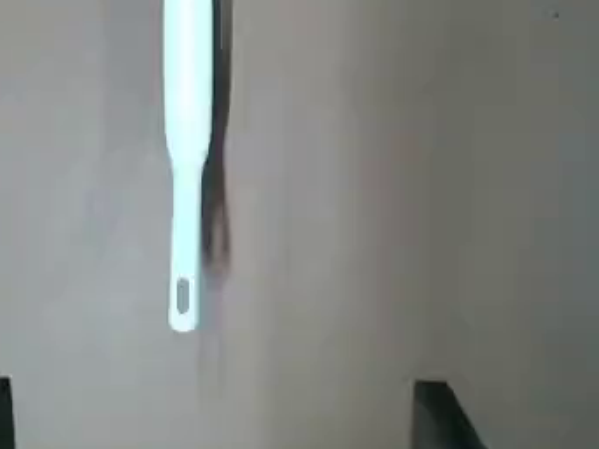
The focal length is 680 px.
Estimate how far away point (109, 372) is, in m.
0.633
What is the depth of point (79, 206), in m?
0.612
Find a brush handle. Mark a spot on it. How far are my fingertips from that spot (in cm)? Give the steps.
Where the fingertips would meet: at (217, 391), depth: about 15.6 cm
Brush handle: at (186, 183), depth: about 55.5 cm
Forward = object depth - fingertip depth = 55.5 - 15.6 = 39.9 cm
Right of the fingertips: about -4.6 cm
Down from the fingertips: about -4.1 cm
Total distance = sqrt(forward^2 + right^2 + down^2) = sqrt(39.9^2 + (-4.6)^2 + (-4.1)^2) = 40.4 cm
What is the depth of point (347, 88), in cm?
58.9
